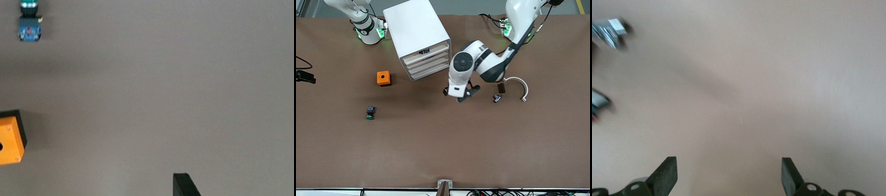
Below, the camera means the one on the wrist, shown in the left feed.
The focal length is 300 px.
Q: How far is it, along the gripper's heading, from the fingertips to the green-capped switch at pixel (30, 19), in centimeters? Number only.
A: 36.5
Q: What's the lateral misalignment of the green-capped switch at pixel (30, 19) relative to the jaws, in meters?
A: left by 0.110
